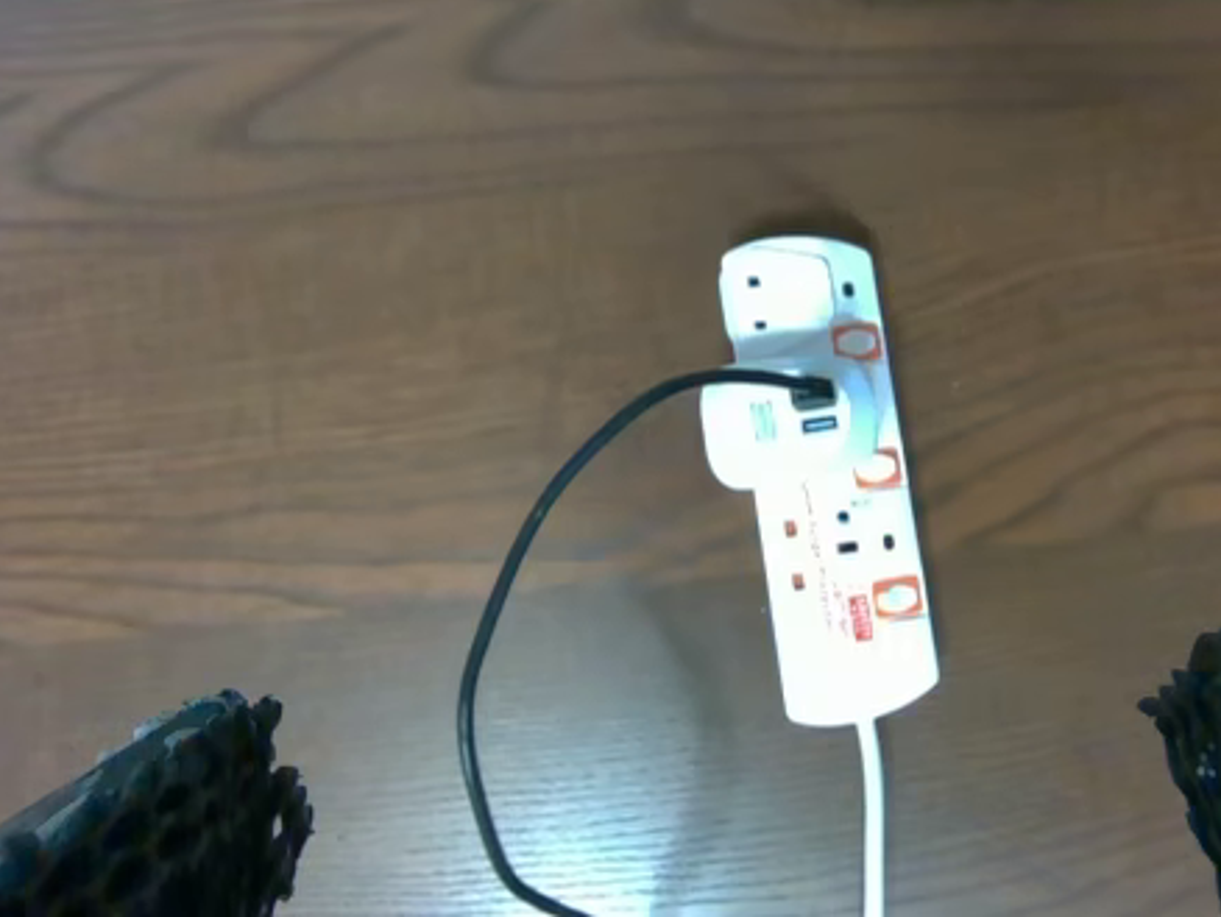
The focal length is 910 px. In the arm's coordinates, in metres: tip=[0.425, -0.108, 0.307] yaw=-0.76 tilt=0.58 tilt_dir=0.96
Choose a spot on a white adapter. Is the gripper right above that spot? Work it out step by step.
White adapter: at (809, 452)
Where the gripper would land: (754, 594)
Error right in the picture ~ 0.023 m
Error up in the picture ~ 0.057 m
Picture right, in the arm's axes = (cos(yaw), sin(yaw)) = (cos(-0.76), sin(-0.76)) = (0.725, -0.689)
Picture up, in the arm's axes = (-sin(yaw), cos(yaw)) = (0.689, 0.725)
Move = error right * picture right + error up * picture up = 0.023 * (0.725, -0.689) + 0.057 * (0.689, 0.725) = (0.056, 0.025) m
Target = tip + move = (0.425, -0.108) + (0.056, 0.025) = (0.481, -0.083) m
Distance to move = sqrt(0.056**2 + 0.025**2) = 0.061 m
Lined up (within 0.02 m)? 0.061 >= 0.02, so no
